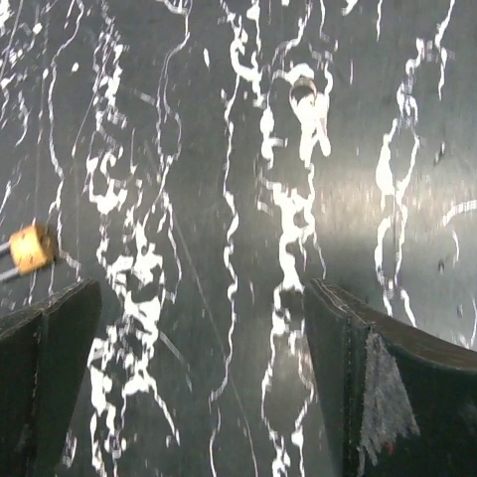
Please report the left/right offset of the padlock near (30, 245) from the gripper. 13 centimeters to the left
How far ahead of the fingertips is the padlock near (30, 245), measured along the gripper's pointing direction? 10 centimeters
